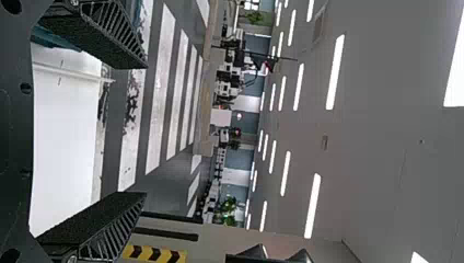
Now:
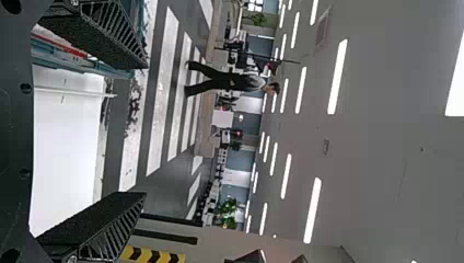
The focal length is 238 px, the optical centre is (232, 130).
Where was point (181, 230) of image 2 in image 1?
[181, 227]
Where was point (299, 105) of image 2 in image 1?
[297, 102]
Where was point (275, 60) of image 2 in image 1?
[272, 58]
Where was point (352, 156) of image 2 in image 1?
[352, 150]
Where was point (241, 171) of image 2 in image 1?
[240, 170]
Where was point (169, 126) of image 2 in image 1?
[167, 124]
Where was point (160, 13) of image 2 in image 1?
[156, 10]
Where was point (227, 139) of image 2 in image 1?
[225, 138]
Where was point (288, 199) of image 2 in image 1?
[288, 196]
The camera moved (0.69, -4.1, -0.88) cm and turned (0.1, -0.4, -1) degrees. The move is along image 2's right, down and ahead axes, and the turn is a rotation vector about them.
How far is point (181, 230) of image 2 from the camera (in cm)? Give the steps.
Match in image 1: (181, 227)
Lens distortion: small
With the camera's turn undone = (181, 227) rotated by (-0.1, 0.4, 1) degrees = (181, 226)
Shift in y = 226 - 230 = -4 px, too small to triangulate
Depth by eye ~ 301.3 cm
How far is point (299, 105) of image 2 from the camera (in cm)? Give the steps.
Match in image 1: (297, 102)
Lens distortion: small
With the camera's turn undone = (297, 102) rotated by (-0.1, 0.4, 1) degrees = (299, 104)
Shift in y = 104 - 105 = -1 px, too small to triangulate
Depth by eye ~ 641.4 cm
